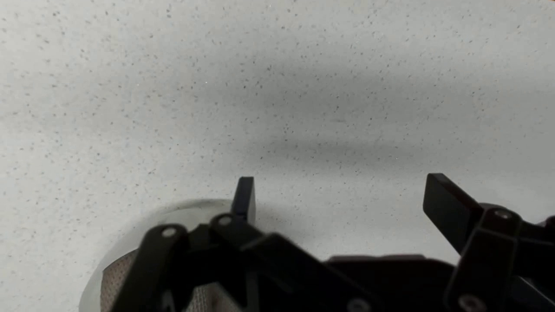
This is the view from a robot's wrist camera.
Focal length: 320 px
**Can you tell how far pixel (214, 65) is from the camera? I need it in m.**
0.300m from the camera.

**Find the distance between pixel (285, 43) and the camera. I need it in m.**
The camera is 0.304m from pixel (285, 43).

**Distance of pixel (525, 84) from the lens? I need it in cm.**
It's 38.8cm away.

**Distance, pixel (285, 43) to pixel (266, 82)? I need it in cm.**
roughly 4.2cm

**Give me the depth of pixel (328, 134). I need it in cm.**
36.3cm from the camera.

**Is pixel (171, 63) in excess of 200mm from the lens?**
yes

